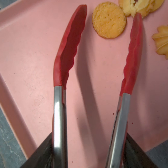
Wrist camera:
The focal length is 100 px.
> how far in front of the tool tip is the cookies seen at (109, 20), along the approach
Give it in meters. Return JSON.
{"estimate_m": 0.081}
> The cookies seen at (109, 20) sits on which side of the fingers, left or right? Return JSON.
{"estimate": "right"}
